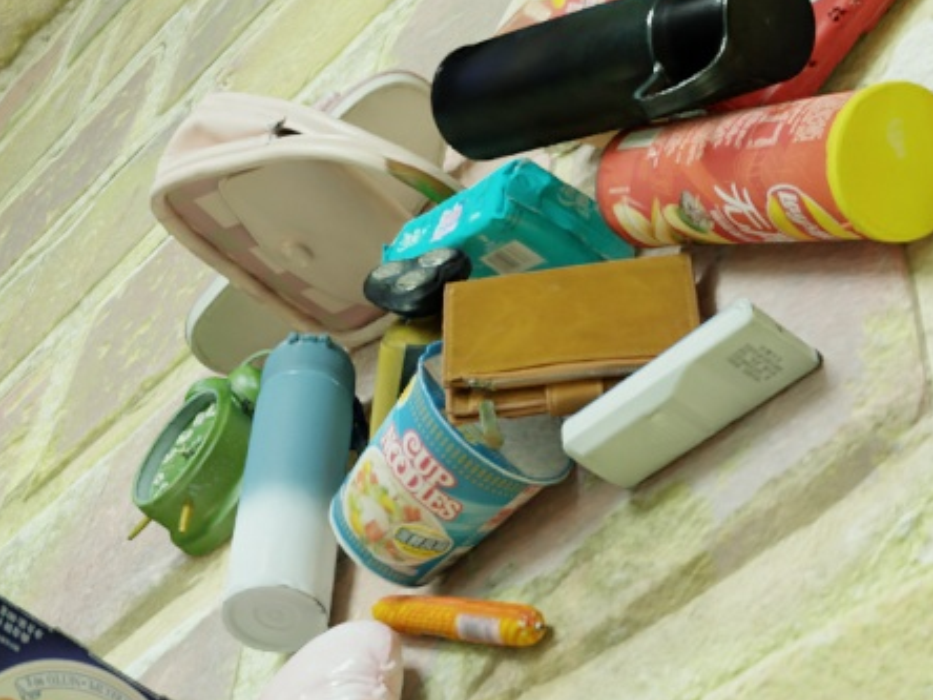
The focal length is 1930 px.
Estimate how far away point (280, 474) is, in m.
1.143
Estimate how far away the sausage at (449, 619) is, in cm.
98.1
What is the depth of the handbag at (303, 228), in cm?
123.9
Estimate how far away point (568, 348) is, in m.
0.950
